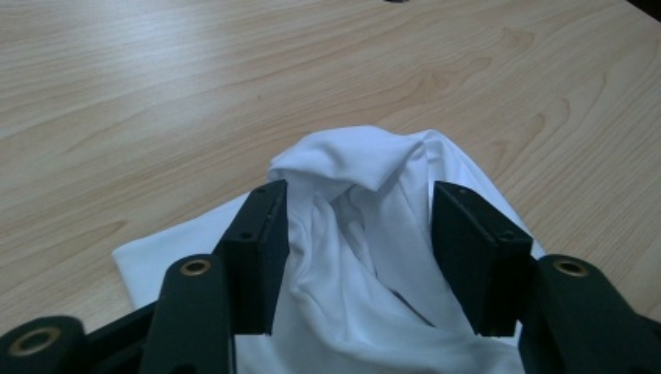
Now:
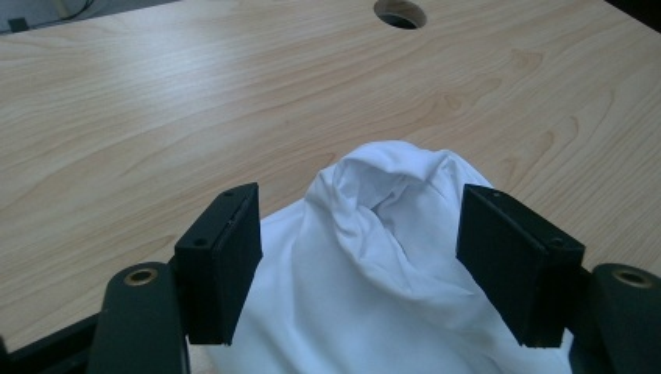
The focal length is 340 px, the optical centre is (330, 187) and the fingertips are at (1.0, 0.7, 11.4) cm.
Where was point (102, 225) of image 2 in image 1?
[38, 209]
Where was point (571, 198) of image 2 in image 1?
[562, 184]
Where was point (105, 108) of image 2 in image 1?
[49, 76]
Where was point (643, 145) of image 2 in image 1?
[634, 130]
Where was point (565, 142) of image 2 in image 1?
[556, 126]
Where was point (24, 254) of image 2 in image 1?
out of view
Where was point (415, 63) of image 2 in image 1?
[401, 38]
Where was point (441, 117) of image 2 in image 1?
[428, 96]
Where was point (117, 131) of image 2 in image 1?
[62, 103]
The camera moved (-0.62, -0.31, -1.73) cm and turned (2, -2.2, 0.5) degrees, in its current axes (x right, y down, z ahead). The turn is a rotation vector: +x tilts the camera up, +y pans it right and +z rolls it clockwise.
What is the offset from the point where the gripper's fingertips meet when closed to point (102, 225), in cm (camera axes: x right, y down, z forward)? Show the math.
Same point in image 1: (38, 209)
Lens distortion: small
Without the rotation = (38, 209) rotated by (-2, 2.2, -0.5) degrees = (59, 222)
Shift in x = 59 - 102 = -43 px
Pixels from centre = 59 - 330 = -271 px
Depth = (focal length × move right - pixels from centre × move ahead) / shift = (340 × (-0.62) - (-271) × (-1.73)) / (-43) = (-210.8 - 468.83) / (-43) = -679.63 / (-43) = 15.8 cm
Right of the camera = (x - centre x) × depth / focal length = (102 - 330) × 15.8 / 340 = -10.6 cm
Down from the camera = (y - centre y) × depth / focal length = (225 - 187) × 15.8 / 340 = 1.8 cm
Offset = (right, down, depth) - fingertips = (-10.6, 1.8, 15.8) - (1.0, 0.7, 11.4) = (-11.6, 1.1, 4.4) cm
Would the fingertips close on that exact spot? no
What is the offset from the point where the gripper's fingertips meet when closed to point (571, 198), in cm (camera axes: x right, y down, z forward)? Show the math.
Same point in image 1: (562, 184)
Lens distortion: small
Without the rotation = (562, 184) rotated by (-2, 2.2, -0.5) degrees = (582, 194)
Shift in x = 582 - 571 = 11 px
Pixels from centre = 582 - 330 = 252 px
Depth = (focal length × move right - pixels from centre × move ahead) / shift = (340 × (-0.62) - 252 × (-1.73)) / 11 = (-210.8 - (-435.96)) / 11 = 225.16 / 11 = 20.5 cm
Right of the camera ≈ 14.7 cm
Down from the camera ≈ 0.7 cm
Offset = (right, down, depth) - fingertips = (14.7, 0.7, 20.5) - (1.0, 0.7, 11.4) = (13.7, 0.0, 9.1) cm
Would the fingertips close on that exact spot? no
